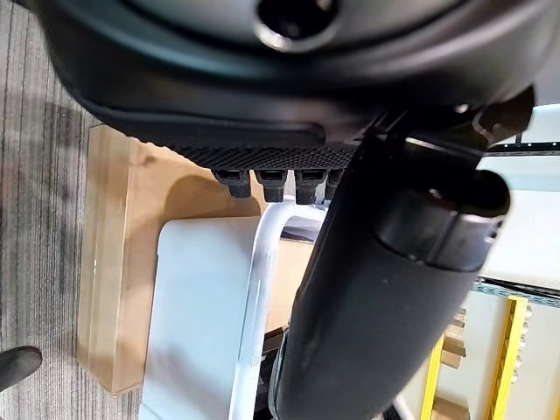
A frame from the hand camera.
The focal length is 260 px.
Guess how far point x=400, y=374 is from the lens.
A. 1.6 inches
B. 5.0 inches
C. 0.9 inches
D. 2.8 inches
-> D. 2.8 inches
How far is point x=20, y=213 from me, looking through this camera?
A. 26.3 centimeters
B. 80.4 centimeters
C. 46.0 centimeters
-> C. 46.0 centimeters
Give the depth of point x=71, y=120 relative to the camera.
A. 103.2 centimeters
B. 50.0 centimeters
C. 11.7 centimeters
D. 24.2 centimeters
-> B. 50.0 centimeters
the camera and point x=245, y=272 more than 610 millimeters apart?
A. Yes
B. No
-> B. No
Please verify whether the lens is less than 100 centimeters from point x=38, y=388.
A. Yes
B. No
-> A. Yes
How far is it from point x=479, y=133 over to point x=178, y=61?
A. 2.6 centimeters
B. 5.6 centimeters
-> B. 5.6 centimeters
